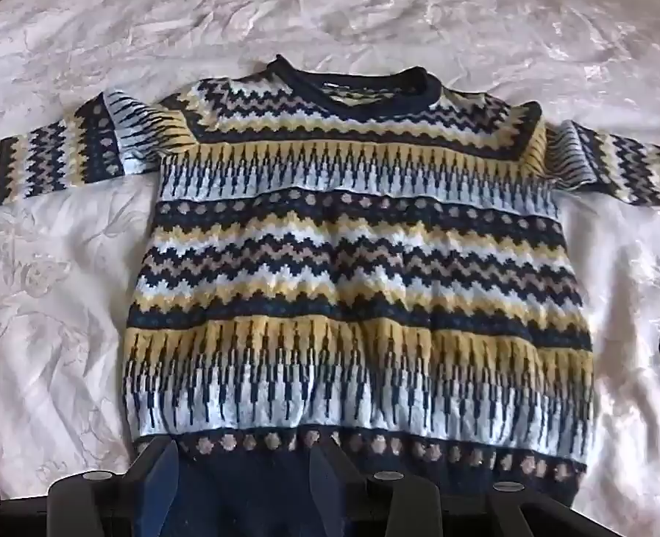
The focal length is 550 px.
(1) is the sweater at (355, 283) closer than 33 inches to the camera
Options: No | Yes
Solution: Yes
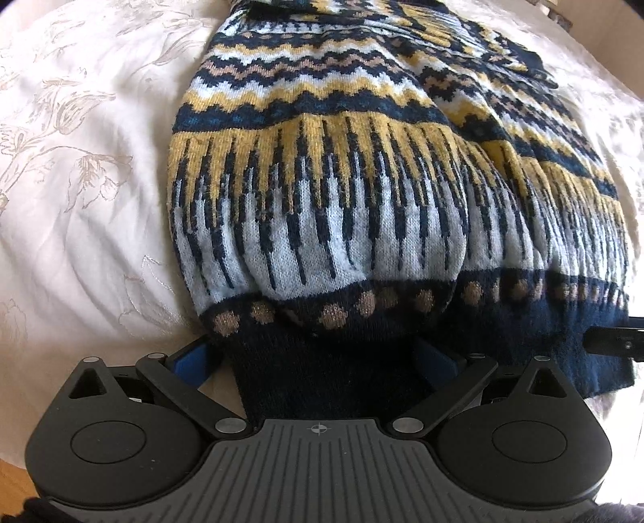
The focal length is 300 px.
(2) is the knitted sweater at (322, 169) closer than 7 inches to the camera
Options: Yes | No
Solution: Yes
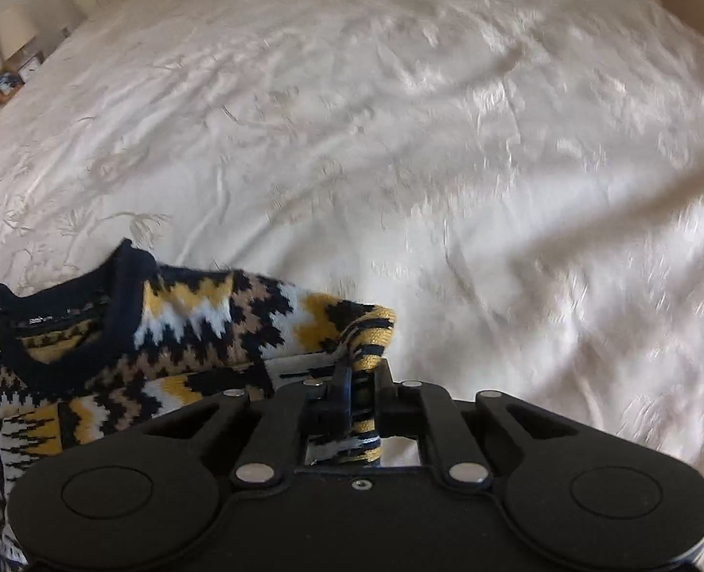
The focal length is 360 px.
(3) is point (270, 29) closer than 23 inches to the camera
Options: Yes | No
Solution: Yes
